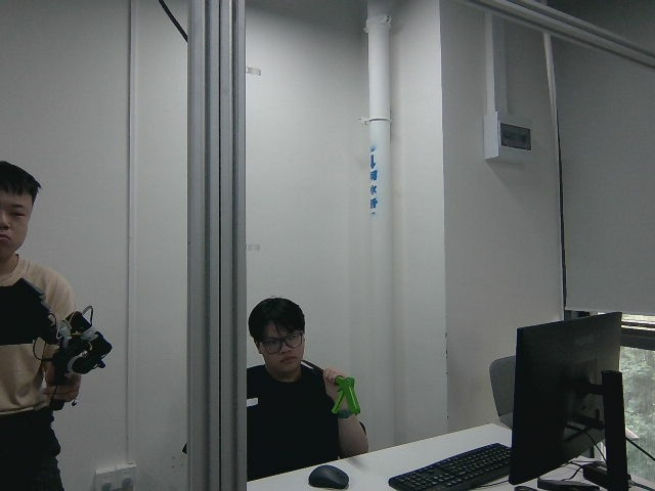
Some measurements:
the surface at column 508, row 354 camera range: 2.62 m
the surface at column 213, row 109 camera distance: 0.54 m
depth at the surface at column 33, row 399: 1.39 m
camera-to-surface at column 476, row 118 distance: 2.59 m
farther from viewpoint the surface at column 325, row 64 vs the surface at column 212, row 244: the surface at column 325, row 64
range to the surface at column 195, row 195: 0.53 m
